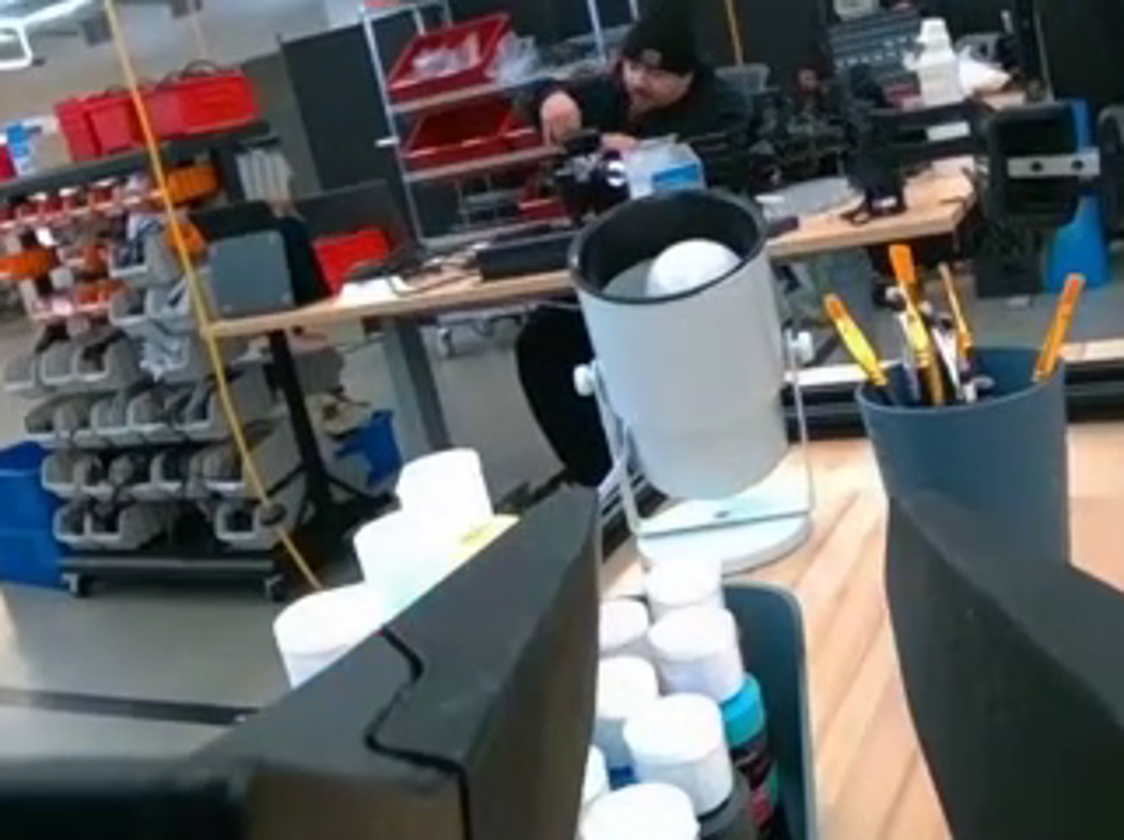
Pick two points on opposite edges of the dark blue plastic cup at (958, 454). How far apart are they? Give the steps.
True size: about 7.5 cm
Endpoints: (878, 457), (1067, 452)
Size in pixels = sqrt((1067 - 878)^2 + (457 - 452)^2) = 189 px
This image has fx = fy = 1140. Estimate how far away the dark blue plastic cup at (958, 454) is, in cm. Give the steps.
Distance = focal length * true size / size in pixels = 1140 * 7.5 / 189 = 45.2 cm
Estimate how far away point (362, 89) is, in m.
5.403
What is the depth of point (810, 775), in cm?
34.9
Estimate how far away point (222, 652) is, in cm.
274.5
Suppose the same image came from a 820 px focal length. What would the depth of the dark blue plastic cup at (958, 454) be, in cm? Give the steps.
Distance = focal length * true size / size in pixels = 820 * 7.5 / 189 = 32.5 cm
